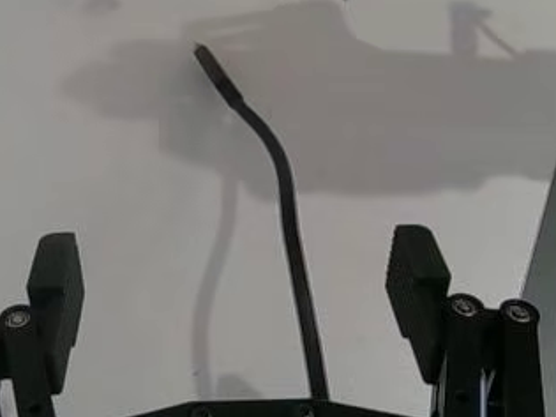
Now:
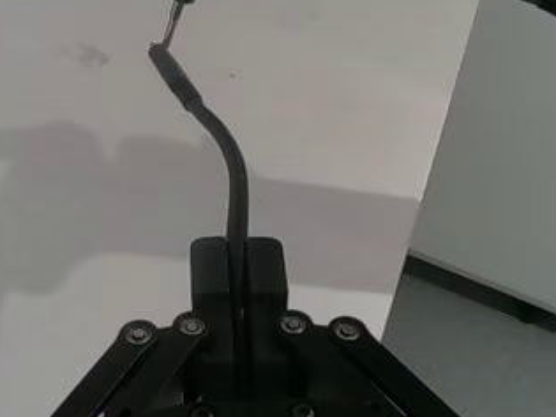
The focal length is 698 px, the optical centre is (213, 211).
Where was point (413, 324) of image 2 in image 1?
out of view
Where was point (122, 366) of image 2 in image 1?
on the gripper
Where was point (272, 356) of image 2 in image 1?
moved
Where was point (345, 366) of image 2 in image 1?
on the gripper
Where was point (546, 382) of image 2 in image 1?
out of view
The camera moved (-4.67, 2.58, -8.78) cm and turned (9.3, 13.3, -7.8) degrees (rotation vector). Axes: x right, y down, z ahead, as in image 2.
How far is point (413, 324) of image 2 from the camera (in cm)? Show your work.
Same point in image 1: out of view, so can't triangulate
Estimated depth ≈ 116.6 cm
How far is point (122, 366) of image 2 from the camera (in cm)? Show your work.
Same point in image 1: it moves with the camera, so can't triangulate
Estimated depth ≈ 14.3 cm
